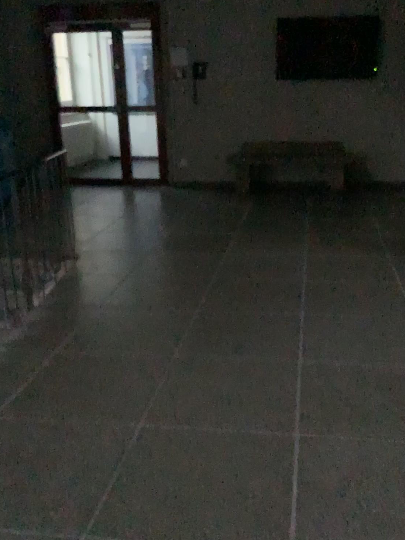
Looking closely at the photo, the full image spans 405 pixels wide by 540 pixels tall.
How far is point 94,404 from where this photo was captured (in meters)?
2.77

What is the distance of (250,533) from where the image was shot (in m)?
1.94

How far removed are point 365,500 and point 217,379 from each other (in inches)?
41.8

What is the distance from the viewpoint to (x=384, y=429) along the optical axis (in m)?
2.47

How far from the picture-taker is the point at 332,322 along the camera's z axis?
356 cm

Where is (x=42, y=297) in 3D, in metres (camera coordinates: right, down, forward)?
(-1.11, 0.19, 4.12)

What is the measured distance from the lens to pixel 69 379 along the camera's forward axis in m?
3.01

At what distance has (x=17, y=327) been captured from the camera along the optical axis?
369 cm

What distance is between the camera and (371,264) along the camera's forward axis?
4595mm

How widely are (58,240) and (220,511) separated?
2.98 m

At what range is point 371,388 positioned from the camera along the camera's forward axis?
2.80 meters

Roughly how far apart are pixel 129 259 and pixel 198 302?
3.74 feet

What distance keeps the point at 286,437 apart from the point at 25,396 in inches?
49.9

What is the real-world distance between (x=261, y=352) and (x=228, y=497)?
120 cm

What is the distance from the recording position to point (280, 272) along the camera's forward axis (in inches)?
177

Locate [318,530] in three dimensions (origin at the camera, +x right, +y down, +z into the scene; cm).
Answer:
(39, 86, 193)

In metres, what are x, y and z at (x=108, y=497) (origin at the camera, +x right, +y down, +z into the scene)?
(-0.34, 0.83, 2.14)
